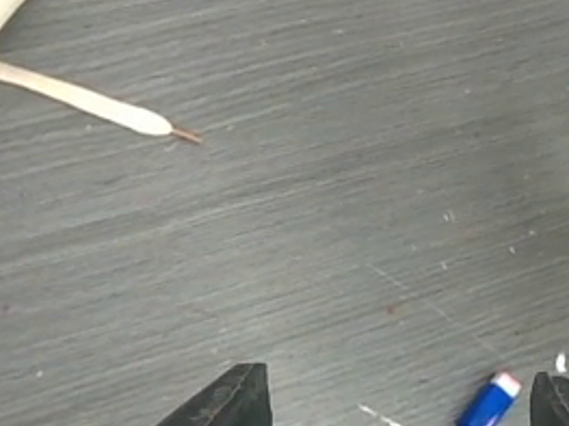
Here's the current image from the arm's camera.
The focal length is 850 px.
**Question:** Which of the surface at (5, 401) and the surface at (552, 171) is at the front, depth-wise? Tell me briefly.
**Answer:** The surface at (5, 401), I think.

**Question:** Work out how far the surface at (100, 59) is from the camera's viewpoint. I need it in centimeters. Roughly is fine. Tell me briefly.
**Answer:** Maybe 38cm.

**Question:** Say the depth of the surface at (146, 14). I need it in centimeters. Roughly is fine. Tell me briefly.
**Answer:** I'd estimate 39cm.

